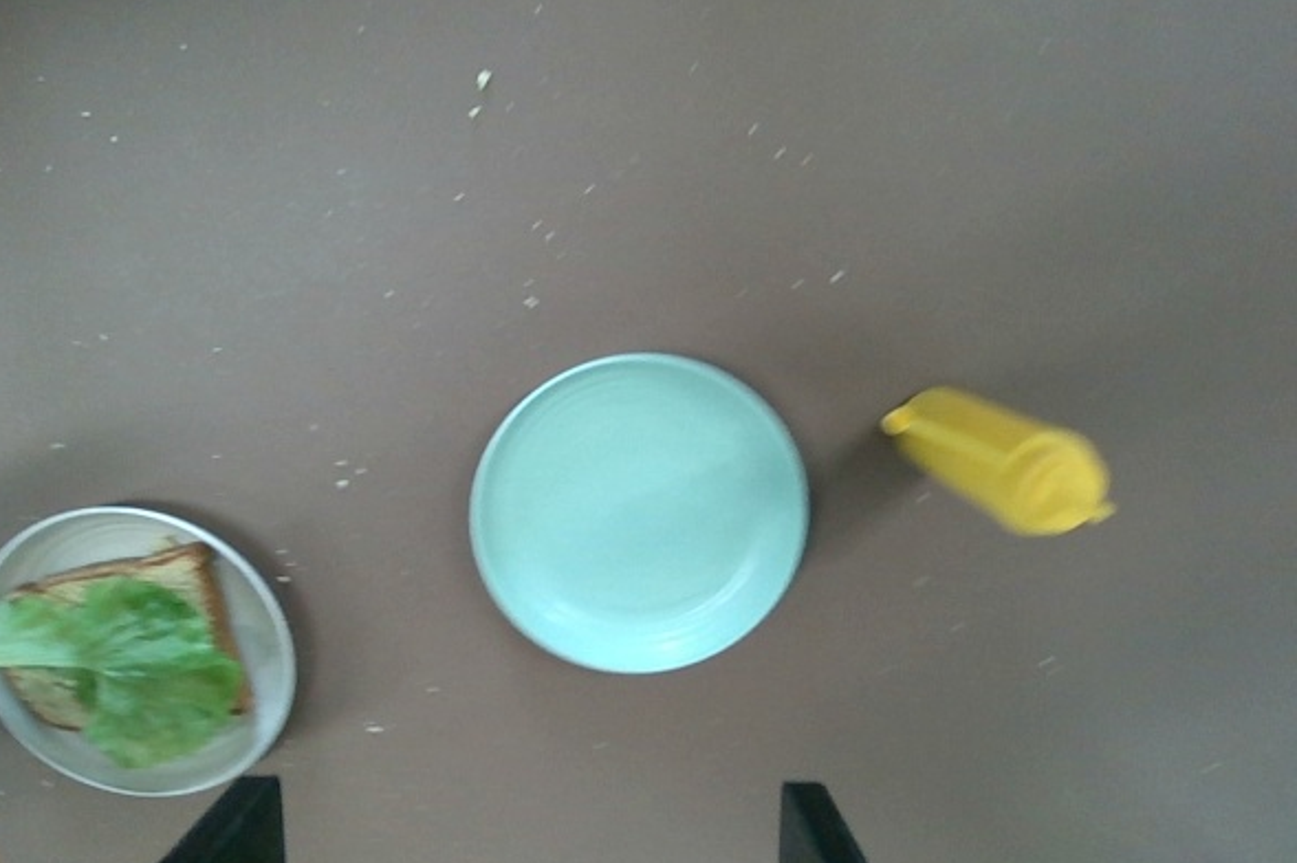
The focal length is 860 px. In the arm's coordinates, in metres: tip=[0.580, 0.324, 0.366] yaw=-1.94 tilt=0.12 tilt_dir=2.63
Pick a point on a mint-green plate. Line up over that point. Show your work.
Mint-green plate: pixel (637, 511)
Where the gripper would land: (583, 449)
Offset right in the picture ≈ 0.033 m
Offset up in the picture ≈ -0.040 m
Picture right, in the arm's axes = (cos(yaw), sin(yaw)) = (cos(-1.94), sin(-1.94)) = (-0.361, -0.933)
Picture up, in the arm's axes = (-sin(yaw), cos(yaw)) = (0.933, -0.361)
Move = offset right * picture right + offset up * picture up = 0.033 * (-0.361, -0.933) + (-0.040) * (0.933, -0.361) = (-0.049, -0.016) m
Goal = tip + move = (0.580, 0.324) + (-0.049, -0.016) = (0.531, 0.308) m
Distance to move = sqrt((-0.049)^2 + (-0.016)^2) = 0.052 m
Lined up before the move (within 0.02 m)? 0.052 >= 0.02, so no
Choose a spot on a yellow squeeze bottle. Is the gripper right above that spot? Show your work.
Yellow squeeze bottle: pixel (1000, 461)
Where the gripper would land: (583, 449)
Offset right in the picture ≈ 0.198 m
Offset up in the picture ≈ 0.014 m
Picture right, in the arm's axes = (cos(yaw), sin(yaw)) = (cos(-1.94), sin(-1.94)) = (-0.361, -0.933)
Picture up, in the arm's axes = (-sin(yaw), cos(yaw)) = (0.933, -0.361)
Move = offset right * picture right + offset up * picture up = 0.198 * (-0.361, -0.933) + 0.014 * (0.933, -0.361) = (-0.058, -0.190) m
Goal = tip + move = (0.580, 0.324) + (-0.058, -0.190) = (0.522, 0.134) m
Distance to move = sqrt((-0.058)^2 + (-0.190)^2) = 0.199 m
Lined up (within 0.02 m)? 0.199 >= 0.02, so no
